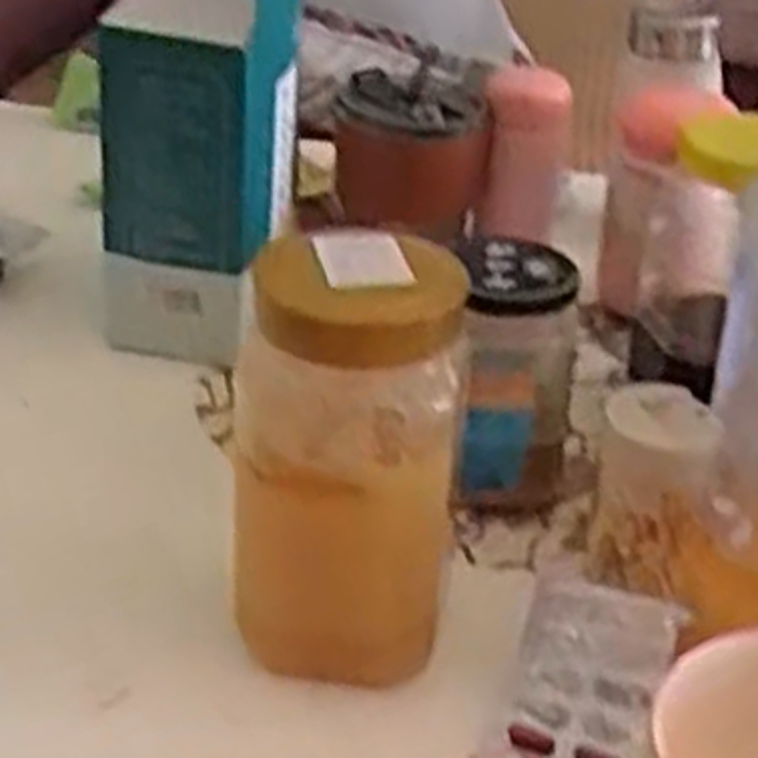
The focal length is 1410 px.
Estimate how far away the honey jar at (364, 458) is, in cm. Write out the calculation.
Edge pixels: (361, 229), (333, 684)
True size ≈ 16.5 cm
Apparent size = √((361 - 333)² + (684 - 229)²) = 456 px
Depth = focal length · true size / apparent size = 1410 · 16.5 / 456 = 51.0 cm
